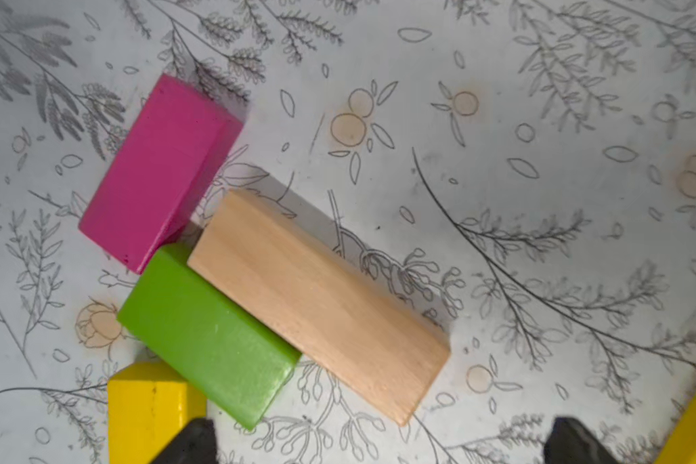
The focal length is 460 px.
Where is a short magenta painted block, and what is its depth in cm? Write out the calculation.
Position in the image: (161, 175)
Endpoints: (112, 256), (205, 96)
Size in pixels = sqrt((205 - 112)**2 + (256 - 96)**2) = 185 px
Real size ~ 6.2 cm
Distance = focal length * real size / size in pixels = 460 * 6.2 / 185 = 15.4 cm
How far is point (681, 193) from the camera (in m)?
0.15
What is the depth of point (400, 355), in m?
0.15
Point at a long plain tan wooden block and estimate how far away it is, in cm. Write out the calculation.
Position in the image: (319, 304)
Endpoints: (207, 222), (430, 386)
Size in pixels = sqrt((430 - 207)**2 + (386 - 222)**2) = 277 px
Real size ~ 9.0 cm
Distance = focal length * real size / size in pixels = 460 * 9.0 / 277 = 14.9 cm
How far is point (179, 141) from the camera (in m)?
0.16
